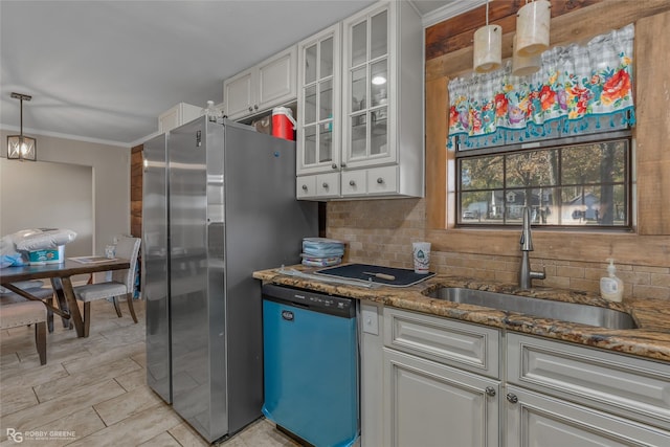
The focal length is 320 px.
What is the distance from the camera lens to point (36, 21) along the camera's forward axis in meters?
2.02

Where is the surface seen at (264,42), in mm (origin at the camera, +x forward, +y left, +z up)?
(2252, 498, 1275)

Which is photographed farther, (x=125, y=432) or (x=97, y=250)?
(x=97, y=250)

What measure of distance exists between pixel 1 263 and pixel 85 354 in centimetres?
121

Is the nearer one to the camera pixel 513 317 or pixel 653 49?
pixel 513 317

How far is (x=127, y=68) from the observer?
2.65 meters

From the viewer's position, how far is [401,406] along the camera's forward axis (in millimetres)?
1390

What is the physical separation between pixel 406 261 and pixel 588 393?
3.93ft

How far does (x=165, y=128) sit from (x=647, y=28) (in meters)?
3.56

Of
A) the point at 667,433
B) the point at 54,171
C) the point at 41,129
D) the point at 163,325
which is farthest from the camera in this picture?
the point at 54,171

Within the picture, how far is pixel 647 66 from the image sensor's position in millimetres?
1368

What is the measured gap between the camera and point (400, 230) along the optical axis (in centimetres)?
214

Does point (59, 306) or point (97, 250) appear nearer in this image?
point (59, 306)

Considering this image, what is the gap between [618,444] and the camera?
3.08ft

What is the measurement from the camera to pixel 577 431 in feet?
3.28

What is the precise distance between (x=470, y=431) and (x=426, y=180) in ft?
4.38

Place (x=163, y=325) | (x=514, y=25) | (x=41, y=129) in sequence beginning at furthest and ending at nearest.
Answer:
1. (x=41, y=129)
2. (x=163, y=325)
3. (x=514, y=25)

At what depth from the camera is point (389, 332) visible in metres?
1.42

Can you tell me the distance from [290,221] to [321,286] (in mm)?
723

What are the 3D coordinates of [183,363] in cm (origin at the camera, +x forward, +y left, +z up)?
(196, 93, -86)

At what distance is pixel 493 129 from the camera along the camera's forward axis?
1768 millimetres

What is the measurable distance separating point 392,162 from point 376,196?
24cm

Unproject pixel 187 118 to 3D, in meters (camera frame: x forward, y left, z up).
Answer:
(2.96, 1.36, 0.97)
